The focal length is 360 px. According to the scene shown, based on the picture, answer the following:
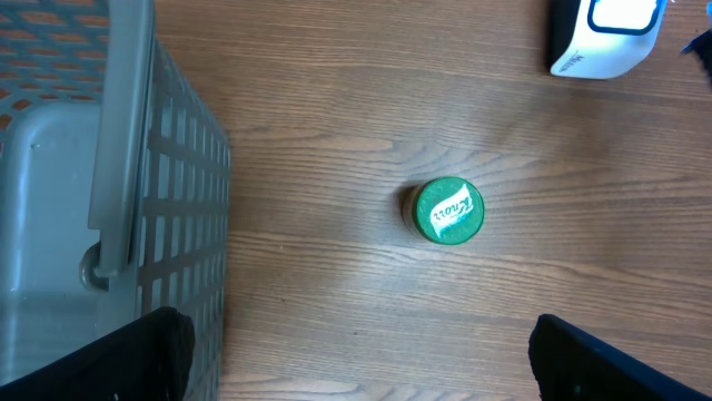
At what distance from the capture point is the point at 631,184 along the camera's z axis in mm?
435

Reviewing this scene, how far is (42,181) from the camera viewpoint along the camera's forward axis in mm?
396

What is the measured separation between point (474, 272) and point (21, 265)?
504 millimetres

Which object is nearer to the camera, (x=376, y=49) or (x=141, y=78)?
(x=141, y=78)

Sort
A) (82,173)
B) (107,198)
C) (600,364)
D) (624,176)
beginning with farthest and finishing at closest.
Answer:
(624,176) → (82,173) → (107,198) → (600,364)

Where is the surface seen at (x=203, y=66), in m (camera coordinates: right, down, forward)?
(-0.182, -0.158, 0.422)

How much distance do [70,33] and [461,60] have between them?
37.8 centimetres

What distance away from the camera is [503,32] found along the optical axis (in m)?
0.437

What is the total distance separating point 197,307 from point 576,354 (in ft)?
0.877

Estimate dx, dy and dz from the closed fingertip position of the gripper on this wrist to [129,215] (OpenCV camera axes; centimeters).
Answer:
(-9.5, -2.8, 5.6)

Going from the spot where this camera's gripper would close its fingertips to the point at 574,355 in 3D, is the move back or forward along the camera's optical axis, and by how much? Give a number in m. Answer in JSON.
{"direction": "back", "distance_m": 0.018}

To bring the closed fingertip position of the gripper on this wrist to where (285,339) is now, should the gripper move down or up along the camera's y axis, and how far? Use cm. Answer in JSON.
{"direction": "down", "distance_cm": 12.4}

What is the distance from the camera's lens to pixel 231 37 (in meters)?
0.425

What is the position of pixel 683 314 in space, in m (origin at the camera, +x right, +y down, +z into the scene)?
(0.393, 0.137, 0.431)

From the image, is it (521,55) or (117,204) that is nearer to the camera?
(117,204)

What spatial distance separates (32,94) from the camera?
366 mm

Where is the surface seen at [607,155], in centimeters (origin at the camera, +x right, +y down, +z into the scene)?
(30.4, -5.6, 43.5)

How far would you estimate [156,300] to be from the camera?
0.199 meters

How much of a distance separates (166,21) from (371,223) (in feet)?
1.113

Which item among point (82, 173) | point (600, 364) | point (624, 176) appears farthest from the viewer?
point (624, 176)

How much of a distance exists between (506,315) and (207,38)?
0.481 m

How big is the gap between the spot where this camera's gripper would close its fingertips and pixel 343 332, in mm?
341

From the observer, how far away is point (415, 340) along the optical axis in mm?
418

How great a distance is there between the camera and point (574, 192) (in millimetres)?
432

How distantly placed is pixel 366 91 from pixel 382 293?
237 mm

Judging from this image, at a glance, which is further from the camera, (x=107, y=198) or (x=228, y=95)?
(x=228, y=95)

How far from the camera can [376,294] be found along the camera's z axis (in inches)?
16.47
